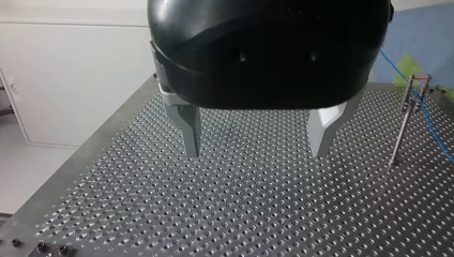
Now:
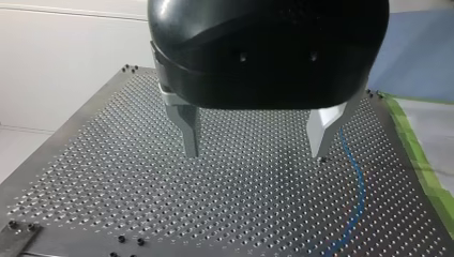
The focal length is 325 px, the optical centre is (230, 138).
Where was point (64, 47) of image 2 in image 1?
[92, 59]
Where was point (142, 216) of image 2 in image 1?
[191, 235]
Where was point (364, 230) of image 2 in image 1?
out of view
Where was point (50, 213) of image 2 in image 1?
[84, 233]
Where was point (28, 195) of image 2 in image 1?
[59, 212]
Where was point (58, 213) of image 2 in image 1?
[93, 233]
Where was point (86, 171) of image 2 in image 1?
[122, 183]
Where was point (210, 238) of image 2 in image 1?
out of view
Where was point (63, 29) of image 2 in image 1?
[90, 41]
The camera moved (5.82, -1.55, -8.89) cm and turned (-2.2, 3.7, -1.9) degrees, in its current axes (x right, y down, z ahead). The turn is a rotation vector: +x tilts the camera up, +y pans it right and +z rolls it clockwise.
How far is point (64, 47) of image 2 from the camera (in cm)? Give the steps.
Same point in image 1: (92, 59)
Lens distortion: small
Corrected for the turn = (92, 59) rotated by (2.2, -3.7, 1.9) degrees = (68, 38)
Parallax in y = 38 - 47 = -9 px, too small to triangulate
Estimated depth ≈ 157.1 cm
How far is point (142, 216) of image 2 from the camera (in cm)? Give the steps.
Same point in image 1: (191, 235)
Lens distortion: small
Corrected for the turn = (191, 235) rotated by (2.2, -3.7, 1.9) degrees = (167, 221)
Parallax in x = 167 - 142 = 25 px
Pixels from centre = 167 - 230 = -63 px
Depth = (focal length * move right - pixels from centre * move ahead) / parallax = (325 * 5.82 - (-63) * (-8.89)) / 25 = (1891.5 - 560.07) / 25 = 1331.43 / 25 = 53.3 cm
